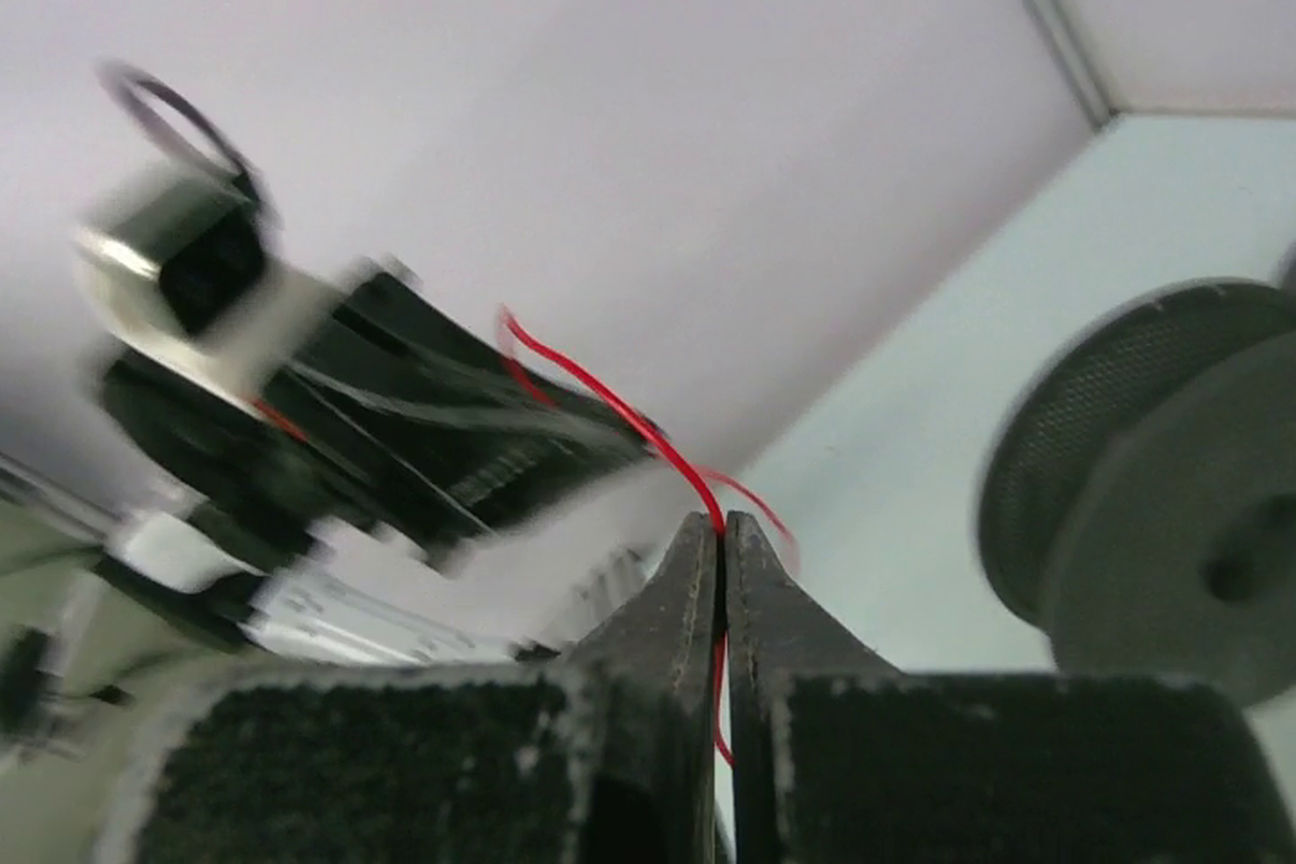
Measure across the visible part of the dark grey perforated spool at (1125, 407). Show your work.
Actual span ~ 16.8 cm
Edge pixels: (981, 558), (1247, 282)
Apparent span = sqrt((1247 - 981)**2 + (558 - 282)**2) = 383 px
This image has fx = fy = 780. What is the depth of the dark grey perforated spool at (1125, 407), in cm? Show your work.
Depth = focal length * actual span / apparent span = 780 * 16.8 / 383 = 34.2 cm
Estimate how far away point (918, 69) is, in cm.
79.0
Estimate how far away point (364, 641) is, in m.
0.56
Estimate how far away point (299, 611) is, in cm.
55.7
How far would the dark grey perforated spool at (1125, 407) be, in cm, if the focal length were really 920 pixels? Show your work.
Depth = focal length * actual span / apparent span = 920 * 16.8 / 383 = 40.4 cm
